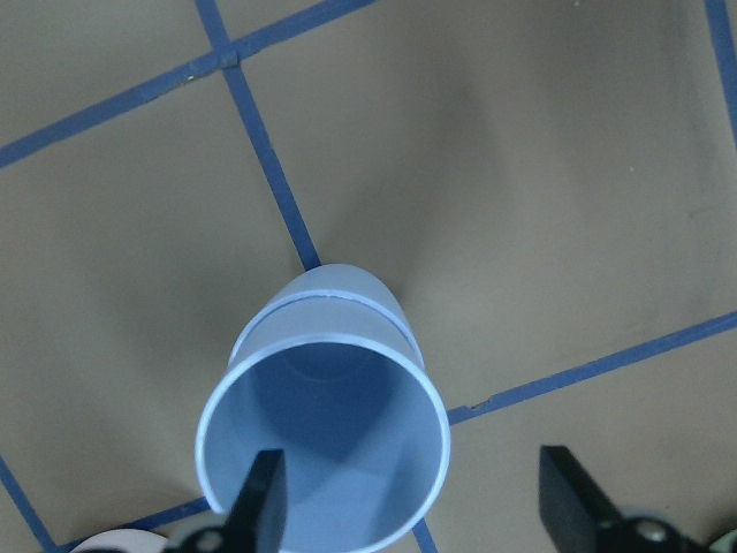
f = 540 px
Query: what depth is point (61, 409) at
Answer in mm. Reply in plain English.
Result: From the viewpoint of this photo, point (61, 409) is 330mm away.
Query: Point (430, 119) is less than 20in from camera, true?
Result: Yes
